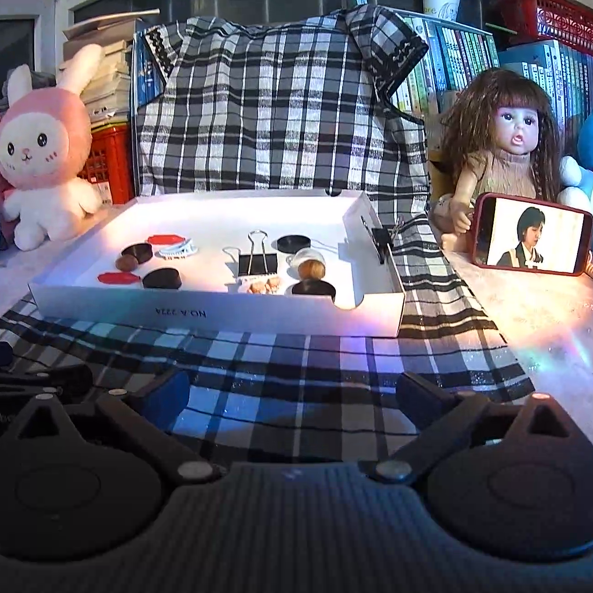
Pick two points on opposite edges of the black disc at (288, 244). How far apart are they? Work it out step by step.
Real span: about 3.4 cm
Opposite edges: (276, 244), (310, 244)
Apparent span = 310 - 276 = 34 px
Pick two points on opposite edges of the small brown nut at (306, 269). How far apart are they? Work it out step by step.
Real span: about 2.3 cm
Opposite edges: (297, 269), (325, 269)
Apparent span = 325 - 297 = 28 px
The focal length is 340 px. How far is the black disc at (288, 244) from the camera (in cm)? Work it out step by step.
Distance = focal length * real span / apparent span = 340 * 3.4 / 34 = 34.0 cm
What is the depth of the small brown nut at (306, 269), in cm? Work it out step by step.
Distance = focal length * real span / apparent span = 340 * 2.3 / 28 = 27.9 cm
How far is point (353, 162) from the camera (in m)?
0.412
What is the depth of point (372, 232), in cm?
29.2
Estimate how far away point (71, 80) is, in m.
0.331
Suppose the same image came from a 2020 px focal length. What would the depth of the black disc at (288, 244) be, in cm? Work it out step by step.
Distance = focal length * real span / apparent span = 2020 * 3.4 / 34 = 202.0 cm
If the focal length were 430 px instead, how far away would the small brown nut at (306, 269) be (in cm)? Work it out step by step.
Distance = focal length * real span / apparent span = 430 * 2.3 / 28 = 35.3 cm
